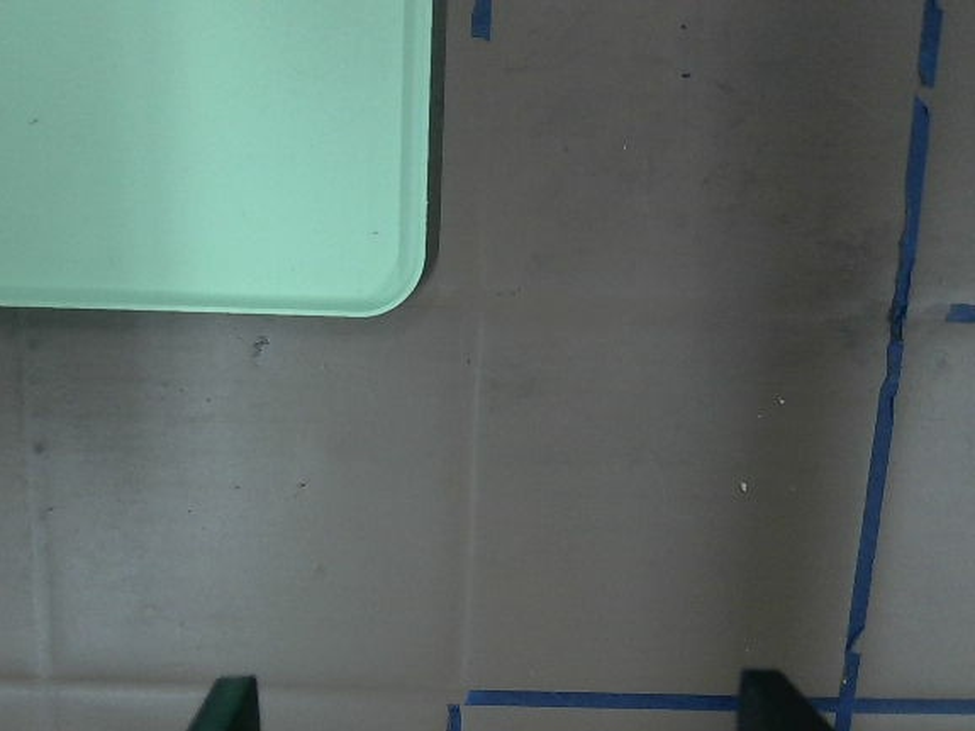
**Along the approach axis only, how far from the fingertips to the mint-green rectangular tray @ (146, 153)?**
Roughly 27.4 cm.

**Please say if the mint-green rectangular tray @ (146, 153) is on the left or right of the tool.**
Left.

